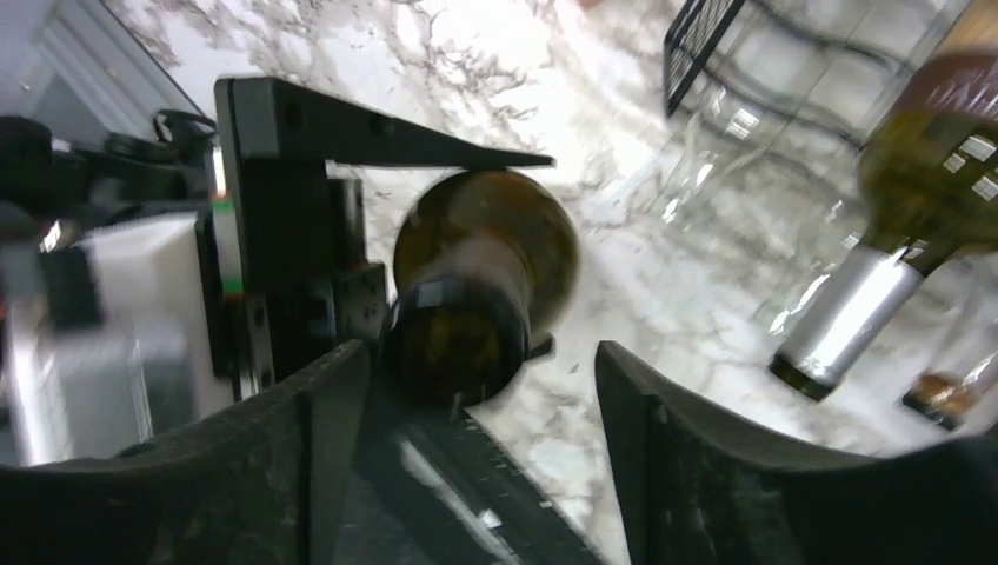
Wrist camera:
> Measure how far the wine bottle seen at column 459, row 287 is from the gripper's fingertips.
33mm
